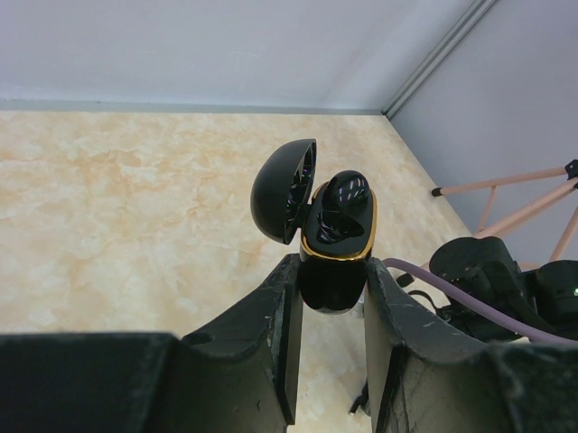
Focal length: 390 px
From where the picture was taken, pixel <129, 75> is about 55.8 centimeters away.
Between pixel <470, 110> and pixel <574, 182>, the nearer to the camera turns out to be pixel <574, 182>.
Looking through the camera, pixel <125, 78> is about 56.0 centimeters away.
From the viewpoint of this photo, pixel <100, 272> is 42.2 centimeters away.
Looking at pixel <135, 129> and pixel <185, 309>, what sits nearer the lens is pixel <185, 309>.
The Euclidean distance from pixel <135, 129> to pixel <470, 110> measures 70.3 centimeters.
